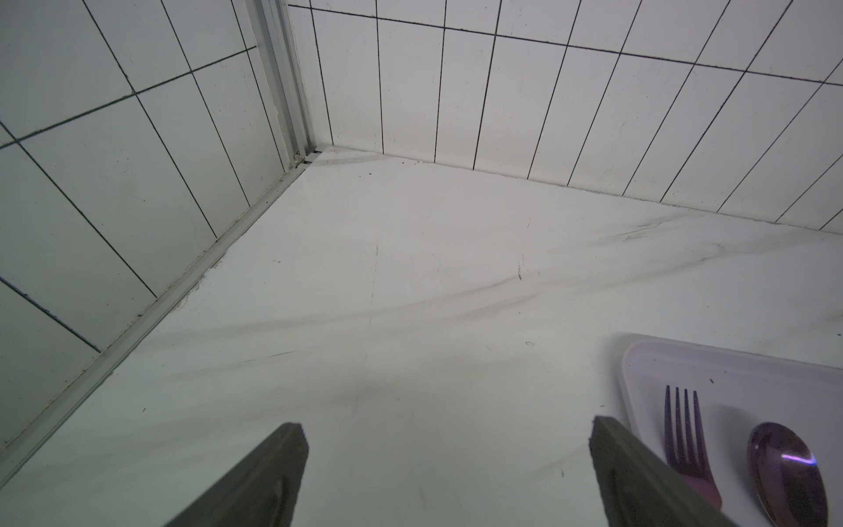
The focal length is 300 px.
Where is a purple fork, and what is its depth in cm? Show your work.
Location: (686, 458)
Edge pixels: (665, 454), (704, 445)
Size in pixels = sqrt((704 - 665)^2 + (454 - 445)^2) = 40 px
Actual size: about 2.5 cm
Distance from the camera = focal length * actual size / size in pixels = 300 * 2.5 / 40 = 18.8 cm
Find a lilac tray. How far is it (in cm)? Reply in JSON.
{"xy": [751, 388], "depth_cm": 21.0}
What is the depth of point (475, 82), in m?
0.36
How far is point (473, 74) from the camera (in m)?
0.35
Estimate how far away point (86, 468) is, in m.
0.15
